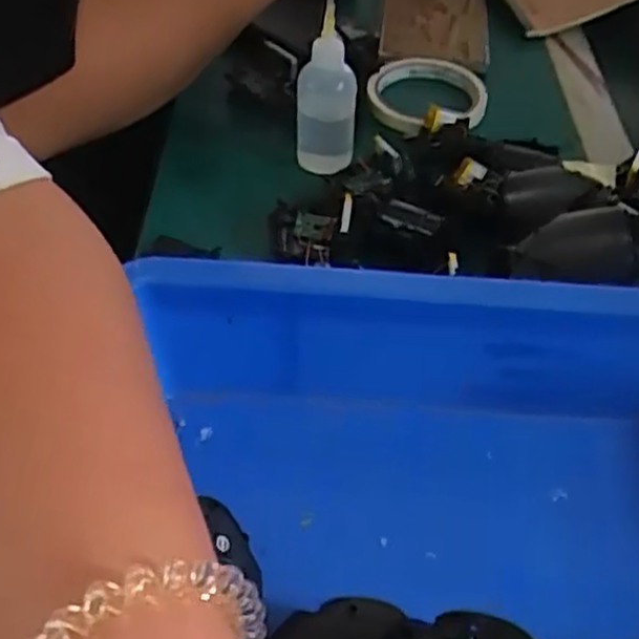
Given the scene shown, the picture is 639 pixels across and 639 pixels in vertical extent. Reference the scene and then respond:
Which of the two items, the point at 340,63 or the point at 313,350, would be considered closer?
the point at 313,350

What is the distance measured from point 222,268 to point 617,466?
0.673 ft

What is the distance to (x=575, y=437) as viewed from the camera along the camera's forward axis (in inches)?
14.17

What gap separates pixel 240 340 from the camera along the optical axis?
354 millimetres

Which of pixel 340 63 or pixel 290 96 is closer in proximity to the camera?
pixel 340 63

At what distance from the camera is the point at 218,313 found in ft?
1.13

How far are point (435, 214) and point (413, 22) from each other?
0.955 ft

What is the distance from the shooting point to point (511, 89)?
0.61m

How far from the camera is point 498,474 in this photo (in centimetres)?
36.1

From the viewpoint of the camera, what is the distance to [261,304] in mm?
341

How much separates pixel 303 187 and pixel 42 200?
11.02 inches

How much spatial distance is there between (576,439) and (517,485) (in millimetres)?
36

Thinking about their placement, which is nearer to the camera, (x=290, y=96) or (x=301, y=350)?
(x=301, y=350)

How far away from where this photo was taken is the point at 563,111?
1.825 ft

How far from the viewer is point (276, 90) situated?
22.69 inches

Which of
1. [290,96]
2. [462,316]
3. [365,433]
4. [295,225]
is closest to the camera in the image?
[462,316]

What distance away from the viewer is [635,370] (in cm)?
34.4

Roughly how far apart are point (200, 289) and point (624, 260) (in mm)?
218

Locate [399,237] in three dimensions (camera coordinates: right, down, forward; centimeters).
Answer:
(4.7, -4.8, 45.2)

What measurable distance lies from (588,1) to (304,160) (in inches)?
16.45

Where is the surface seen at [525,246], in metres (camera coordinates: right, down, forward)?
(0.111, -0.040, 0.409)

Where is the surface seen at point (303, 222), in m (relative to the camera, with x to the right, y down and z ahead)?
(-0.010, -0.060, 0.477)

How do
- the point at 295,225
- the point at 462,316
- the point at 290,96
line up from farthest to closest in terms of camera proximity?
the point at 290,96 → the point at 295,225 → the point at 462,316
